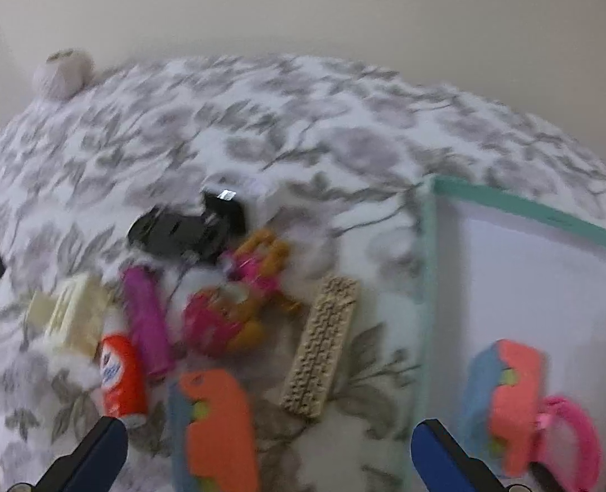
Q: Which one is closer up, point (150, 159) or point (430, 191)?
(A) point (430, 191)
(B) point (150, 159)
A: (A)
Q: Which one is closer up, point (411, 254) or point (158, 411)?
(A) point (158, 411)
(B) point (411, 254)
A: (A)
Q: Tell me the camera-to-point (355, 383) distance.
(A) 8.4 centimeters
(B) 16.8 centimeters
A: (B)
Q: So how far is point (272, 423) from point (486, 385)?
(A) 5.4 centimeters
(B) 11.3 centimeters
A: (B)
